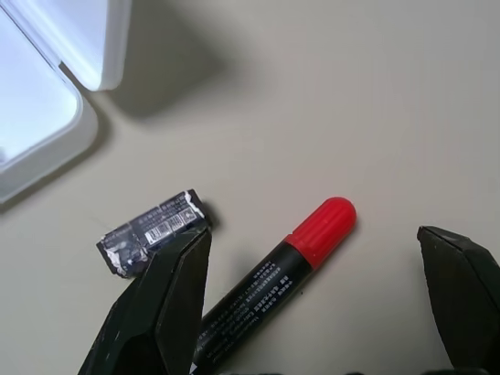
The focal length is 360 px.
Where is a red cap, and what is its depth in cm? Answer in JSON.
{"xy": [315, 238], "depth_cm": 14.5}
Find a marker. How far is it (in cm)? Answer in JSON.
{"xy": [277, 278], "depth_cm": 13.7}
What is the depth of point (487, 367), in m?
0.081
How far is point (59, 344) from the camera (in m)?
0.134
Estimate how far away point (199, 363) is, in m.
0.125
